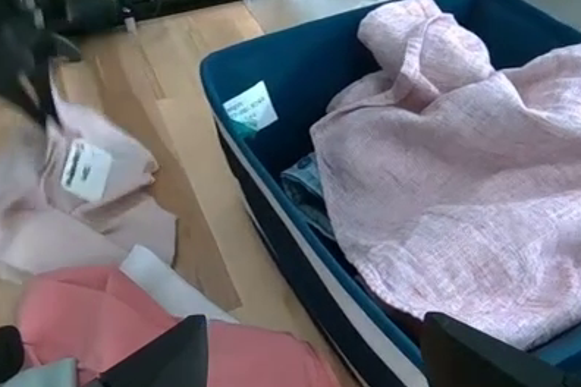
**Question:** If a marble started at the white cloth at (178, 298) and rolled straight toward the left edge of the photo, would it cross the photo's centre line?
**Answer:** no

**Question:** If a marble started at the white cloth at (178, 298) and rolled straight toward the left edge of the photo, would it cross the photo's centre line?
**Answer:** no

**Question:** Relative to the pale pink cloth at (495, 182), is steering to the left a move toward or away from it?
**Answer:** away from

